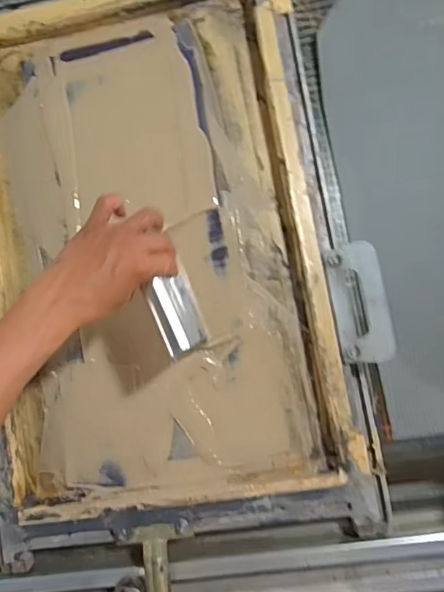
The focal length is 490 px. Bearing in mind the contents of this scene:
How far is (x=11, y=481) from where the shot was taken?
0.52m

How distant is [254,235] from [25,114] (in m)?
0.32

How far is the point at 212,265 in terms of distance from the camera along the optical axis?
57.0 cm

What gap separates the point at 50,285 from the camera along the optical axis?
392 mm

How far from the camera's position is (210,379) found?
557 mm

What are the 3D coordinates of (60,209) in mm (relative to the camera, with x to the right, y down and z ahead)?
(-195, -104, 568)

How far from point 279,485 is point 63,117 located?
0.49 m

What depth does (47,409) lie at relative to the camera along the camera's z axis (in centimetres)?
55.2

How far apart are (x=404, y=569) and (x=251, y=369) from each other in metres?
0.25

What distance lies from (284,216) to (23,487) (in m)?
0.43

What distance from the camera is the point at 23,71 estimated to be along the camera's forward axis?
0.58 m

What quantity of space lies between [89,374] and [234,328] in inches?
6.90

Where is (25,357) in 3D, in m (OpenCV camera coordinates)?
(-0.155, 0.048, 0.367)

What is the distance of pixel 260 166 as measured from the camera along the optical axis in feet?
1.89

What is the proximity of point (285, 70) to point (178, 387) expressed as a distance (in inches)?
14.78

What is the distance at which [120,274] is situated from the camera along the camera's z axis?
41.9 cm

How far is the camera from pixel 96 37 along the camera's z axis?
583 millimetres

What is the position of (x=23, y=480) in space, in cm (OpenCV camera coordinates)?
(-22.6, 20.9, 53.2)
